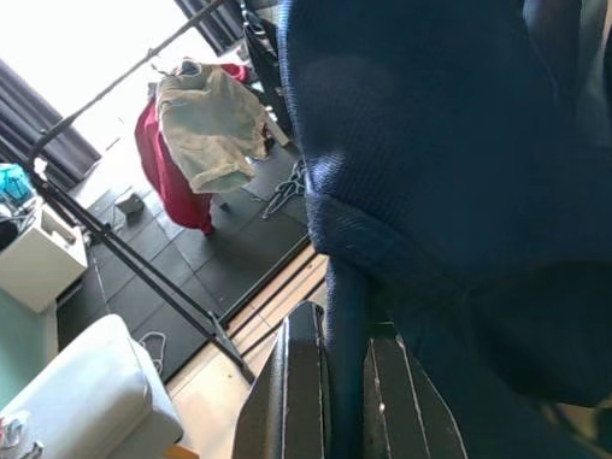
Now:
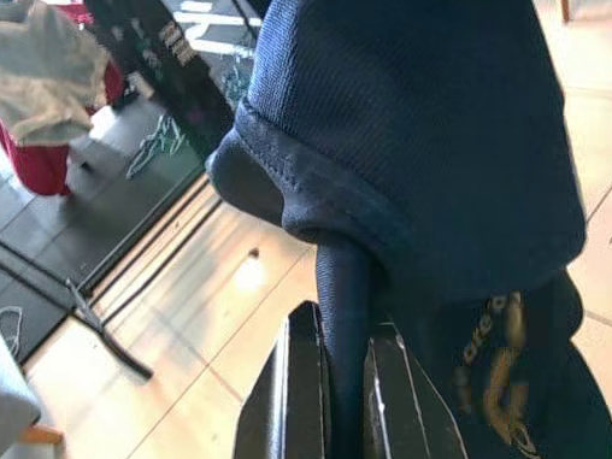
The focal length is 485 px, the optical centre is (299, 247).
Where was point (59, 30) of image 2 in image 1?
[230, 93]
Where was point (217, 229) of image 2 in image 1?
hidden
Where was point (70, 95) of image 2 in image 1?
[236, 149]
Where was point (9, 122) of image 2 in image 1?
[190, 174]
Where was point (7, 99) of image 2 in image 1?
[190, 154]
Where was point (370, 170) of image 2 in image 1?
moved
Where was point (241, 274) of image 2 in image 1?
hidden
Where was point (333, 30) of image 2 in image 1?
moved
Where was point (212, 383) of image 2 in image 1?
hidden
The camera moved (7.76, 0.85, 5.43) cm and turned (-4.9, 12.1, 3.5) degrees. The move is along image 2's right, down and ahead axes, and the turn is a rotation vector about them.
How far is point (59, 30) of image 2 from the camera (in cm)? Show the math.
In image 1: (230, 93)
Lens distortion: small
Corrected for the turn = (230, 93) rotated by (4.9, -12.1, -3.5) degrees = (105, 44)
Parallax in x = 105 - 59 = 46 px
Pixels from centre = 105 - 299 = -194 px
Depth = (focal length · move right - pixels from centre · move ahead) / parallax = (485 · 7.76 - (-194) · 5.43) / 46 = (3763.6 - (-1053.42)) / 46 = 4817.02 / 46 = 104.7 cm
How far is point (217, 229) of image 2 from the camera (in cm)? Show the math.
In image 1: hidden, so can't triangulate
Estimated depth ≈ 137.0 cm
